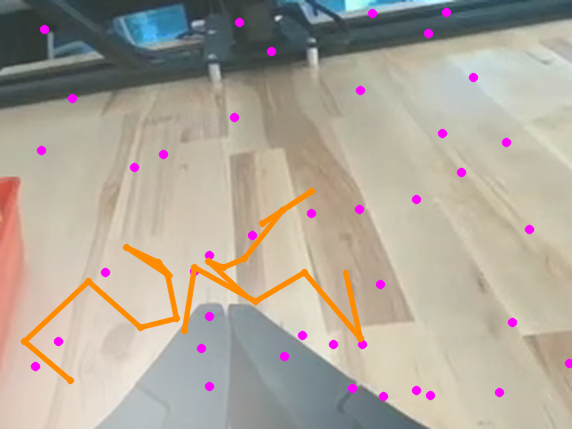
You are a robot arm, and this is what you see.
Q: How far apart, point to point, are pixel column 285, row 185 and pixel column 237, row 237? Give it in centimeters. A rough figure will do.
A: 7
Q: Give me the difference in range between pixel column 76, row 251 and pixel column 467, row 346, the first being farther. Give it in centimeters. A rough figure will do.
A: 10
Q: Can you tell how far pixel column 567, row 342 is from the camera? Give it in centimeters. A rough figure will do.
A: 32
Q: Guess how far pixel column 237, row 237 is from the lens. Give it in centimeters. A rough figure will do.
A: 42
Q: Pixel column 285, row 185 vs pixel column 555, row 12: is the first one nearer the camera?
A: yep
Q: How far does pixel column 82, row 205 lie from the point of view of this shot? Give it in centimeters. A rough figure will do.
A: 48
